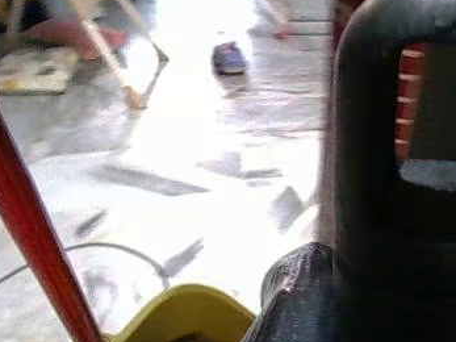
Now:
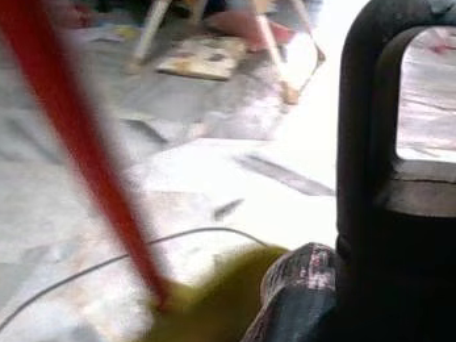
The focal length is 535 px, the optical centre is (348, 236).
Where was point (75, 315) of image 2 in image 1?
out of view
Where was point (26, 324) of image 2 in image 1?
out of view
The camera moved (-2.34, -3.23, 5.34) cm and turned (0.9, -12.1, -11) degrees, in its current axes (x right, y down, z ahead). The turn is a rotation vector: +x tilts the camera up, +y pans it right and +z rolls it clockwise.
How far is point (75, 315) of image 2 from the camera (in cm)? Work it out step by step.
Match in image 1: out of view, so can't triangulate
Depth by eye ≈ 105.9 cm
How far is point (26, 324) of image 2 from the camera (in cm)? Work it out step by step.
Match in image 1: out of view, so can't triangulate
Depth by eye ≈ 102.6 cm
